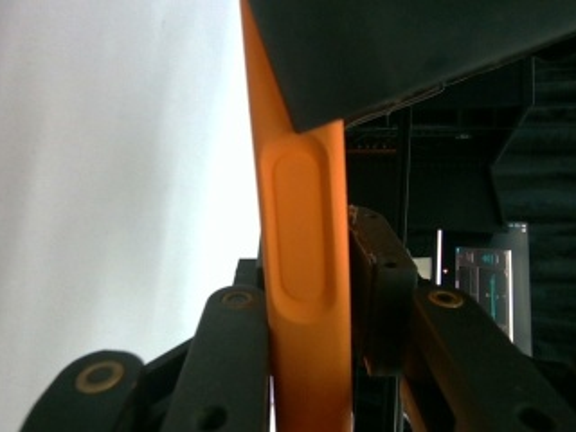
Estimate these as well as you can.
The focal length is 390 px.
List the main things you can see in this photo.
Dark gripper parts, an orange object, a dark panel, a lit screen
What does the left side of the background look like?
It is a plain, pale white or light grey surface.
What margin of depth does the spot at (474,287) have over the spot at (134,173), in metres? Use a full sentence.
Compared with the spot at (134,173), the spot at (474,287) is farther from the lens by 1.38 m.
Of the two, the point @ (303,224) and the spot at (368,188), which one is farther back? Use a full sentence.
In this photo, of the point @ (303,224) and the spot at (368,188), the more distant one is the spot at (368,188).
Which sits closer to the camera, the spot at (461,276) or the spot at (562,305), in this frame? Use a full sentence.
From the camera's viewpoint, the closer of the spot at (461,276) and the spot at (562,305) is the spot at (461,276).
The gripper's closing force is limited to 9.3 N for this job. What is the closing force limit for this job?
9.3 N
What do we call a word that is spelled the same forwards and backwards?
It is called a palindrome.
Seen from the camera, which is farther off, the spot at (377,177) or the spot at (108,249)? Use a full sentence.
Of the spot at (377,177) and the spot at (108,249), the one with the larger depth is the spot at (377,177).
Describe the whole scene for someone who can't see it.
A long orange object with a rounded recess runs down the middle, with dark gripper parts on both sides of it. The left of the background is pale and plain, while the right is dark and cluttered with a lit screen. A dark, flat-looking piece covers part of the top.
